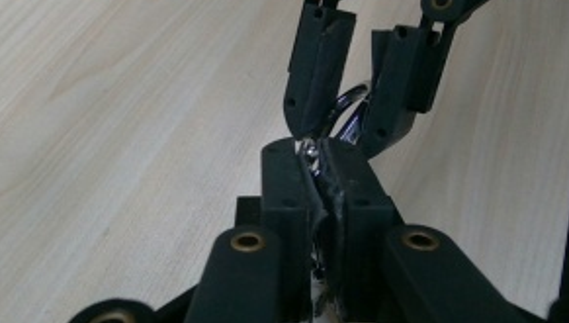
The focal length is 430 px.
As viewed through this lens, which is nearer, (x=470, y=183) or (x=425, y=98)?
(x=425, y=98)

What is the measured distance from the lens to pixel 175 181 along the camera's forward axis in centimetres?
20.1

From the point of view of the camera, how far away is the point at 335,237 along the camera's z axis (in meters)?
0.082

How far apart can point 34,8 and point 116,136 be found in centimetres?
10.9

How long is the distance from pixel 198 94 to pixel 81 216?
0.271 feet

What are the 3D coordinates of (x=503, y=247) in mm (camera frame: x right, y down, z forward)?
(98, 38, 193)

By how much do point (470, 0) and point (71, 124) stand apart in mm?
190

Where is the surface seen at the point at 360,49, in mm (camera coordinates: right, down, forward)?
(43, -63, 239)

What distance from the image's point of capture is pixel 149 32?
0.789ft

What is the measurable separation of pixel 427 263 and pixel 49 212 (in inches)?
7.10

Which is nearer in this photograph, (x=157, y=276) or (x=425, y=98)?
(x=425, y=98)

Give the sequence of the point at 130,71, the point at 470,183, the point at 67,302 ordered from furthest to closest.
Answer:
the point at 130,71 → the point at 470,183 → the point at 67,302

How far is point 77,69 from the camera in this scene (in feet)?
0.746

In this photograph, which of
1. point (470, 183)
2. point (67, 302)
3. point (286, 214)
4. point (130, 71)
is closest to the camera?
point (286, 214)

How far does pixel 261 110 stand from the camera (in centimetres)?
22.0

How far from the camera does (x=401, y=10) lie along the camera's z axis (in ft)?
0.833

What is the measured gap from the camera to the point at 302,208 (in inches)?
3.10

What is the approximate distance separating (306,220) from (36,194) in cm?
16.7

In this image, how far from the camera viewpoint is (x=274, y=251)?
0.069m

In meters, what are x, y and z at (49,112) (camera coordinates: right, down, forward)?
(-0.121, -0.025, 0.215)

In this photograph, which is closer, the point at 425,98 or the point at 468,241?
the point at 425,98

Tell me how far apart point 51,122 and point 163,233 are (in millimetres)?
86

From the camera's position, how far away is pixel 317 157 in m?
0.107
